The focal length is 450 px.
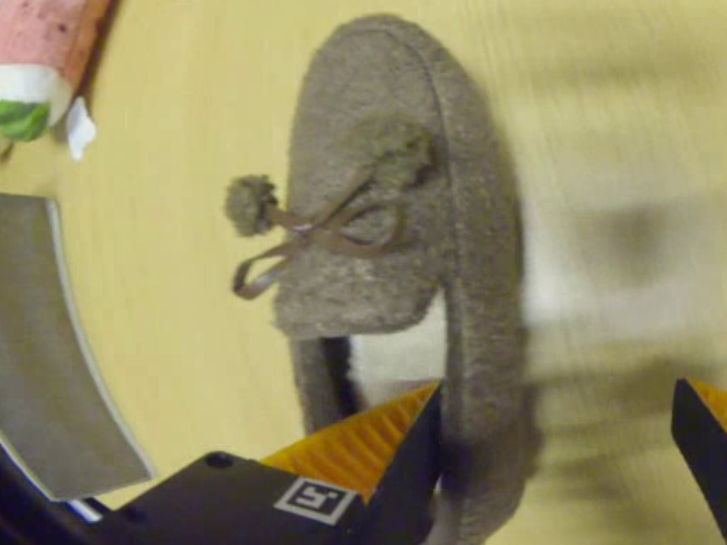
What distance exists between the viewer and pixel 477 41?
0.180 meters

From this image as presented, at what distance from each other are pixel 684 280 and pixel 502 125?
0.347 feet

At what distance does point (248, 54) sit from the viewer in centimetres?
24.4

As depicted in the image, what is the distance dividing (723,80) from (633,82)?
4.3 cm

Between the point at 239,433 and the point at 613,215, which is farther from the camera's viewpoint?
the point at 239,433

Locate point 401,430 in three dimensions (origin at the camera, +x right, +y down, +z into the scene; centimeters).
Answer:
(0.6, 5.2, 12.5)

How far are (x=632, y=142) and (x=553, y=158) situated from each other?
0.111 feet

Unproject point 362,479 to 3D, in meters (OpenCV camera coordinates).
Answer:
(-0.007, 0.056, 0.099)

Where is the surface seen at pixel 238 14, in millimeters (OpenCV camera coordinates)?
(-107, -179, 253)

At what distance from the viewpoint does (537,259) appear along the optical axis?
167 mm

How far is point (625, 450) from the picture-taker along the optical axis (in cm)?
15.2

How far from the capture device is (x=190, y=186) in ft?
0.846

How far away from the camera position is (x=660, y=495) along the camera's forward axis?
0.146 m

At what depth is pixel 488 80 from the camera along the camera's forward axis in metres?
0.178

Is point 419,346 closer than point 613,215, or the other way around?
point 613,215

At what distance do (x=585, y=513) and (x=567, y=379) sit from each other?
3.12 inches

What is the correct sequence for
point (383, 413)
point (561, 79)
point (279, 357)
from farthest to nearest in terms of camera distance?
1. point (279, 357)
2. point (561, 79)
3. point (383, 413)

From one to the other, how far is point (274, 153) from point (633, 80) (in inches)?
7.04

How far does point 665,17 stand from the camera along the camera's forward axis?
0.141 meters

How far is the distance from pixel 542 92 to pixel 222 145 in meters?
0.179

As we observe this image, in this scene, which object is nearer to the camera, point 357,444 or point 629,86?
point 357,444

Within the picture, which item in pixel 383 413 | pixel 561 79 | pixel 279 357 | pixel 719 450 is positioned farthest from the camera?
pixel 279 357

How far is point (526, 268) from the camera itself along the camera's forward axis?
16.9cm
